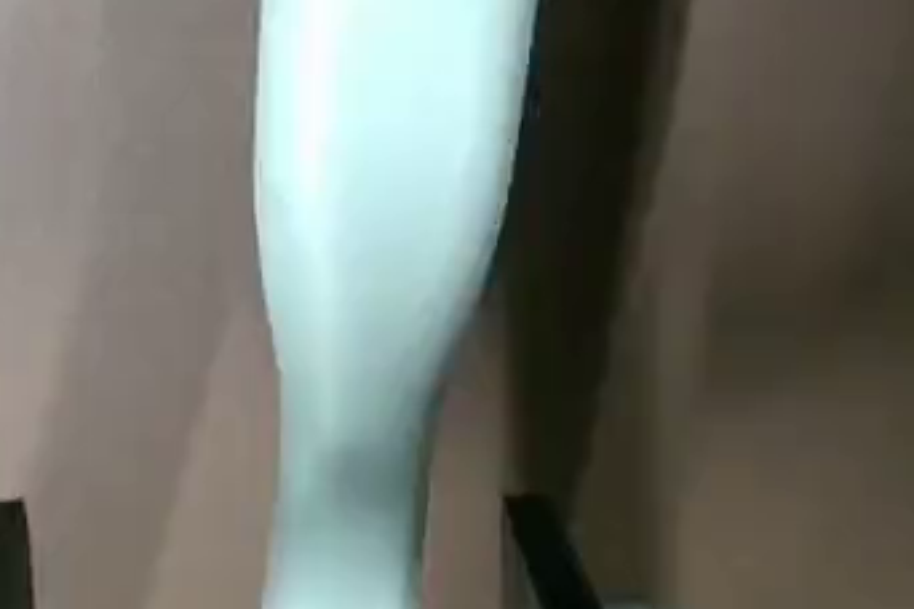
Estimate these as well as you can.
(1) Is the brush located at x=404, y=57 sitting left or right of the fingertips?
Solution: Right
